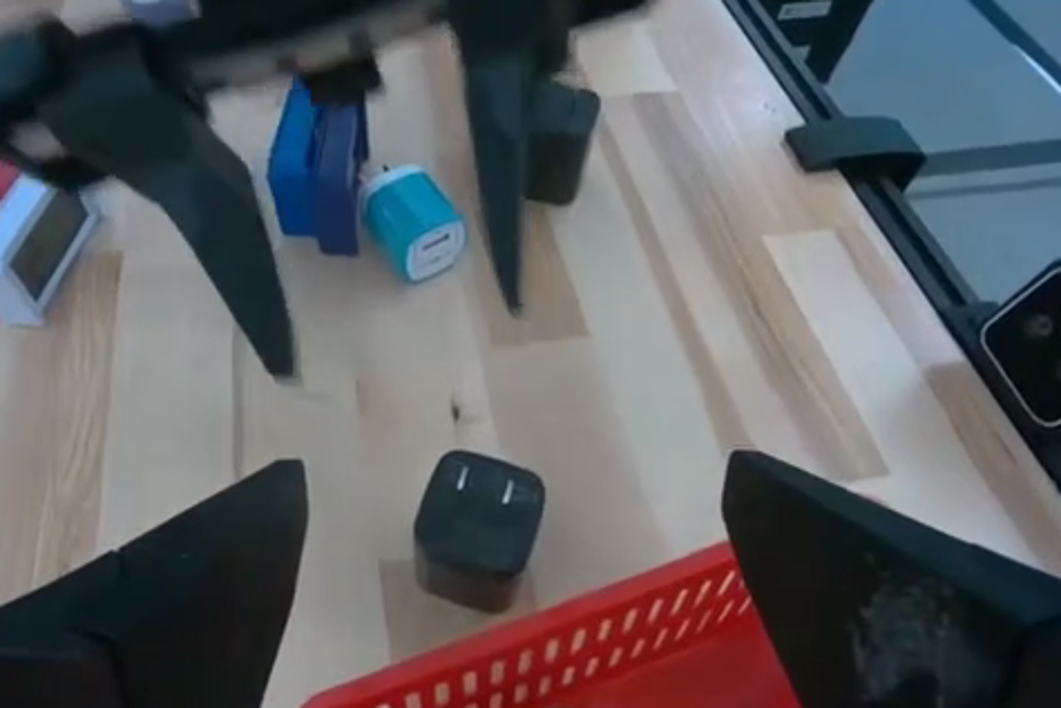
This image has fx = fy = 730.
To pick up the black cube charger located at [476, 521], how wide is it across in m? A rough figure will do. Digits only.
0.03
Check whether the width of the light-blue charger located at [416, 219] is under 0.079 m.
yes
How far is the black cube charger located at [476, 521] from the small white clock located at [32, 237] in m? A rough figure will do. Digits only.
0.20
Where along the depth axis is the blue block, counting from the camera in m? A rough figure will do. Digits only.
0.28
